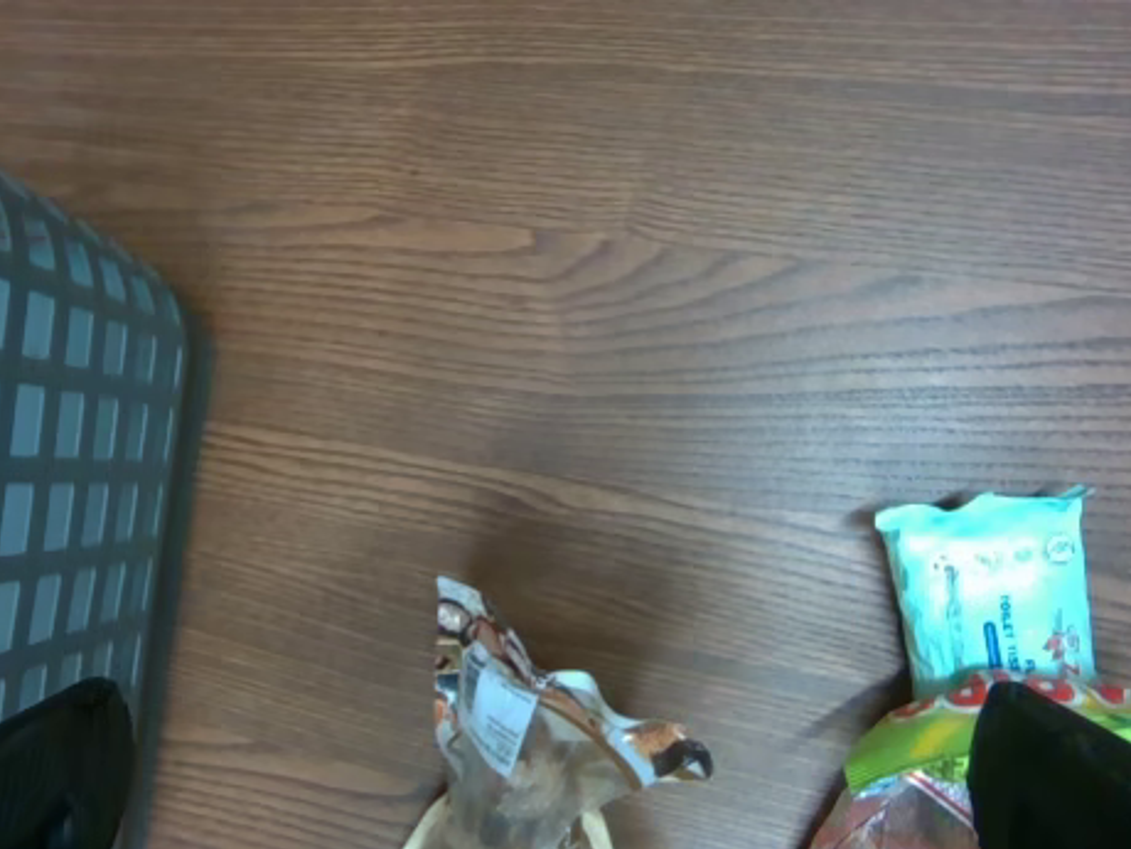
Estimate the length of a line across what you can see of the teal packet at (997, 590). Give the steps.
Real size: about 7.1 cm
Edge pixels: (902, 601), (1085, 580)
Size in pixels = sqrt((1085 - 902)^2 + (601 - 580)^2) = 184 px
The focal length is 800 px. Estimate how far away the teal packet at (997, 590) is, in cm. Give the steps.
Depth = focal length * real size / size in pixels = 800 * 7.1 / 184 = 30.9 cm
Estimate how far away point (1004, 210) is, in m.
0.364
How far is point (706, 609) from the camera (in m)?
0.377
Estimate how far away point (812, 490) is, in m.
0.372
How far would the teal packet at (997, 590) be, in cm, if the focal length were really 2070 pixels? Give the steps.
Depth = focal length * real size / size in pixels = 2070 * 7.1 / 184 = 79.9 cm
